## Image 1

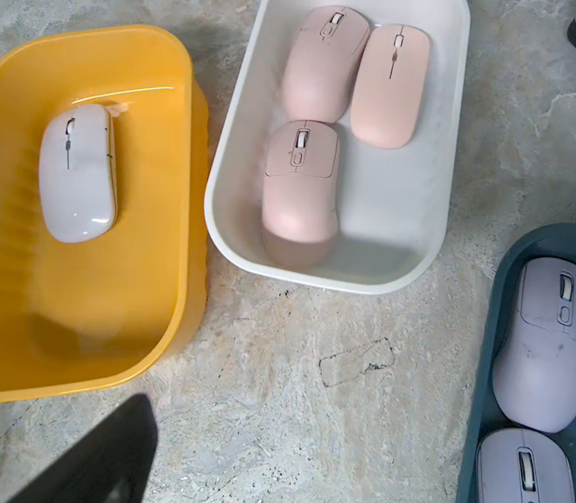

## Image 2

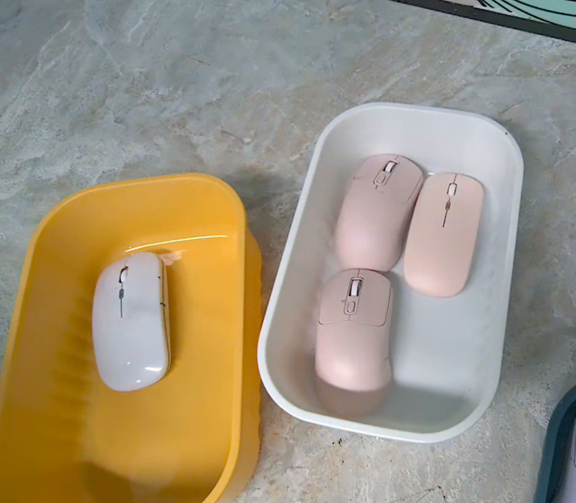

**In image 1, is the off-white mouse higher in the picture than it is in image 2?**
Yes.

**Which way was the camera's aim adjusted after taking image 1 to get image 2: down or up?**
Up.

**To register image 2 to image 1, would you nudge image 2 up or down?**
Up.

